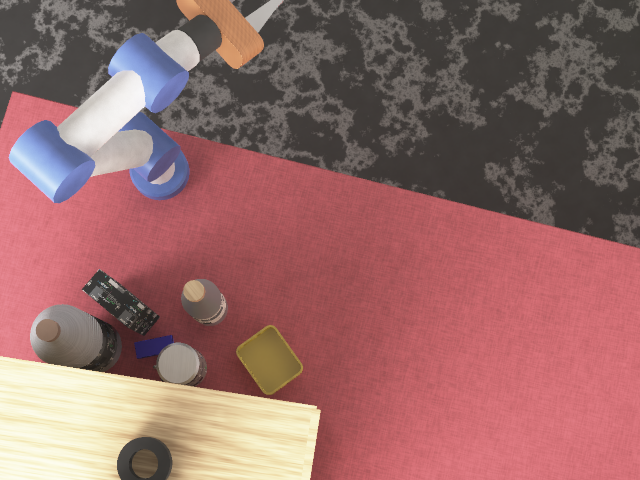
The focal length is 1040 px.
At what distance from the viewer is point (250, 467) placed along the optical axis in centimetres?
114.6

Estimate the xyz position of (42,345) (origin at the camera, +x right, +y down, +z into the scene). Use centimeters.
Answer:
(-38.5, 14.6, 143.8)

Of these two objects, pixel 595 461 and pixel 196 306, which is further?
pixel 595 461

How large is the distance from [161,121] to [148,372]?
101.9 centimetres

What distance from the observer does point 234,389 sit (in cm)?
169.6

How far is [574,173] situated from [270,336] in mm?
1150

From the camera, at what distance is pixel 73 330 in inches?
56.92

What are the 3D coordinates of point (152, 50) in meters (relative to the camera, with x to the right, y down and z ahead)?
(-0.223, -0.253, 1.381)

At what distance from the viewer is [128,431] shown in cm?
115.3

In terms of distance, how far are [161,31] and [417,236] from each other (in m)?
1.163

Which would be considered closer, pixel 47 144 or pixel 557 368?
pixel 47 144

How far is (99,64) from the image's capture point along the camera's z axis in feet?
8.528

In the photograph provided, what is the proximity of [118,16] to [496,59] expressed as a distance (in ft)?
3.151

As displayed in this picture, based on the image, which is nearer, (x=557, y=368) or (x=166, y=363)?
(x=166, y=363)

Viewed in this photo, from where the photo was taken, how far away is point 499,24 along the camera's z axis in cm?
262.2

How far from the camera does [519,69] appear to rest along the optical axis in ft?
8.534

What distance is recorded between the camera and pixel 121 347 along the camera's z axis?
67.12 inches
